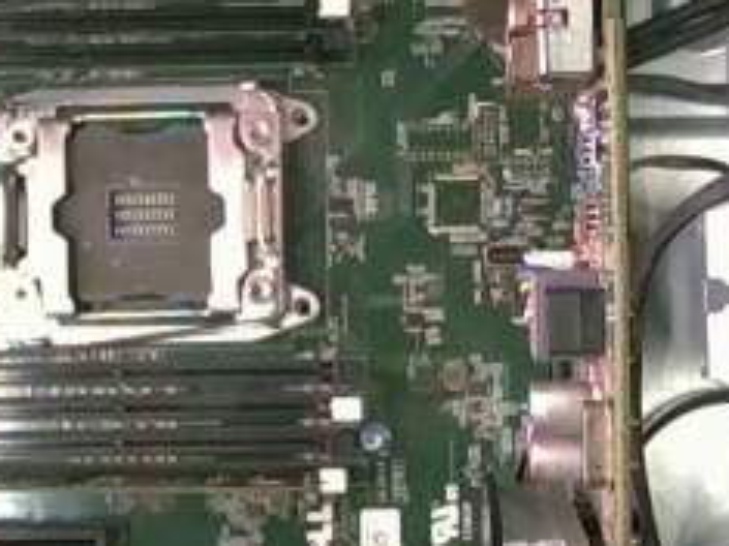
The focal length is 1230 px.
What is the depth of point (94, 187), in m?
0.360
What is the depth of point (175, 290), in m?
0.359
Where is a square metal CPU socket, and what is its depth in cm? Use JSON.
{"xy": [147, 228], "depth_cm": 36.0}
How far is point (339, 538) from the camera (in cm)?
36.1
